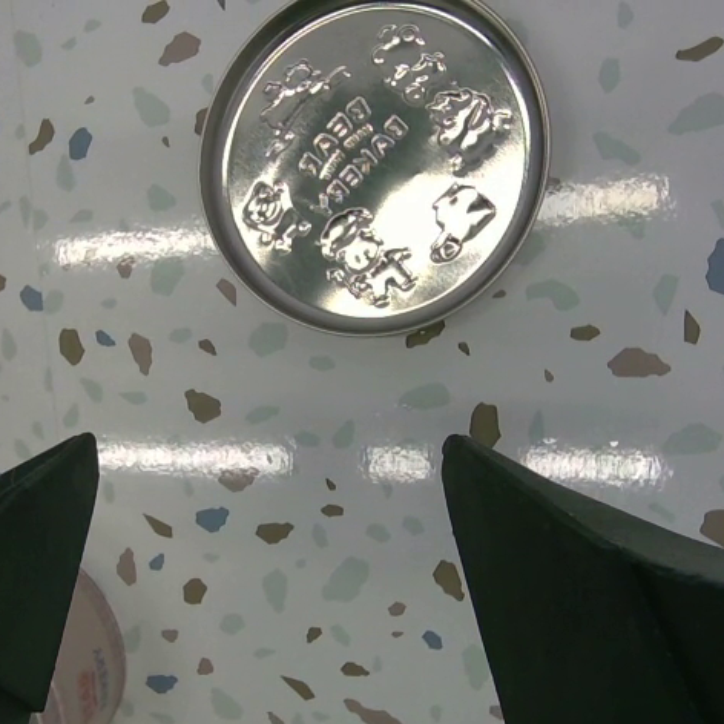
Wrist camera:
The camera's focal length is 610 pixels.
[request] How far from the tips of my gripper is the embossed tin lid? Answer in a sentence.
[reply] That's about 15.3 centimeters.
